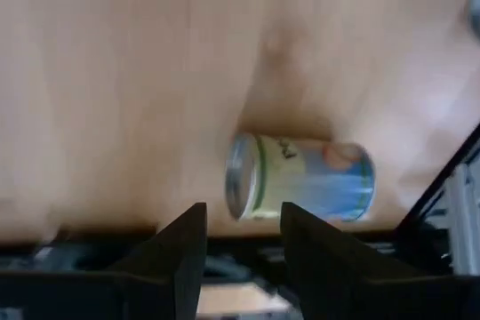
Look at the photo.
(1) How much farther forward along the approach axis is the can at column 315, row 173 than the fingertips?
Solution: Around 0.094 m forward.
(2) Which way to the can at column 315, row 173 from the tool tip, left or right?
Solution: The answer is right.
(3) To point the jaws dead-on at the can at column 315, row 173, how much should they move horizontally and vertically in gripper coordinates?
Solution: Go 0.060 m right and 0.022 m down.
